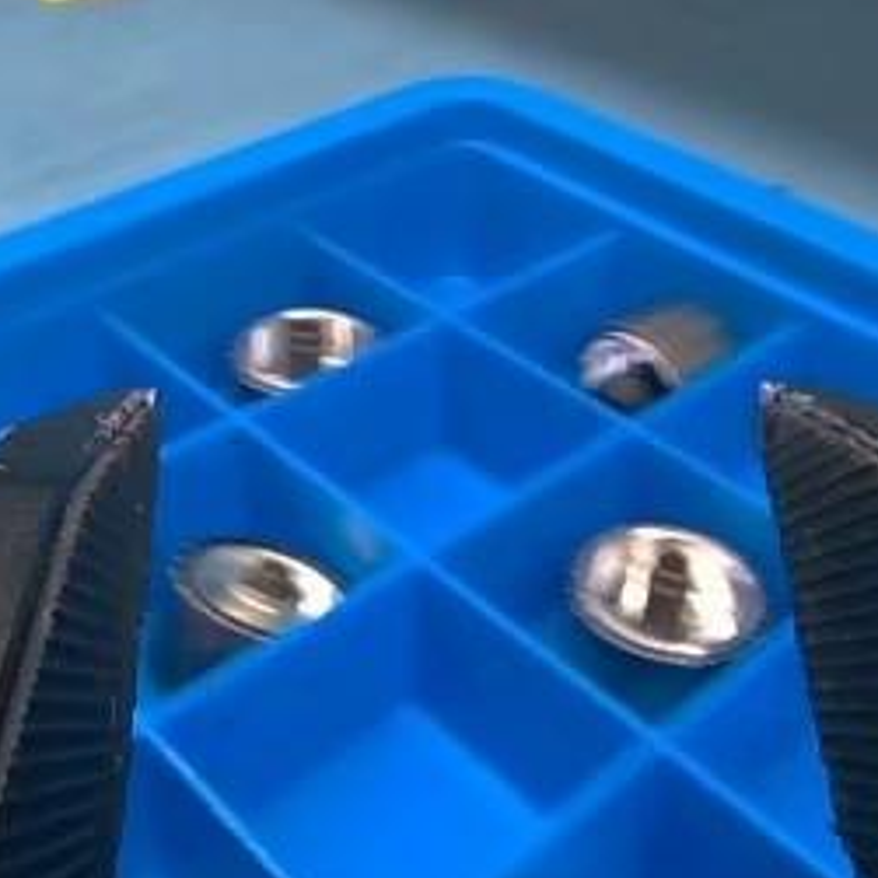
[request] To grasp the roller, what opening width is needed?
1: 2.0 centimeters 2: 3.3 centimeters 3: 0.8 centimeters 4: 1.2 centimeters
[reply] 2
